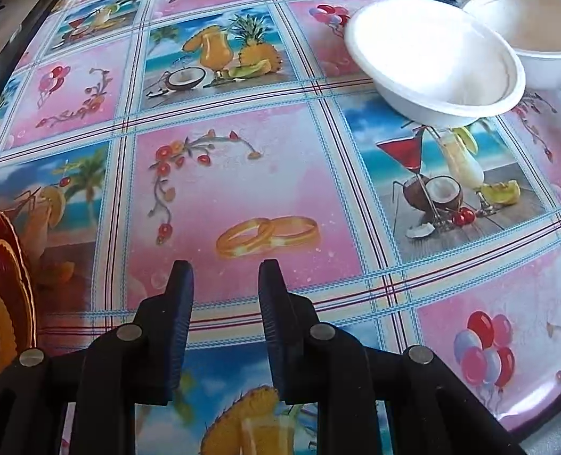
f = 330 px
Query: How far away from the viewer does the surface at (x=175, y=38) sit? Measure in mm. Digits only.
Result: 260
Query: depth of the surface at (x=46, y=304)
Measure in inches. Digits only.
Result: 6.1
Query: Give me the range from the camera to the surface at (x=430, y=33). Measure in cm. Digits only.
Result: 19.7
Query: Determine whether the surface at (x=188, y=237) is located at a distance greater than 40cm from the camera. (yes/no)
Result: No.
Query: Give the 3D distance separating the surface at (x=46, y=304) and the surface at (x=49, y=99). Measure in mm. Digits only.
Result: 203
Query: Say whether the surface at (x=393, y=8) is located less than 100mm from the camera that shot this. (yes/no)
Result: No.
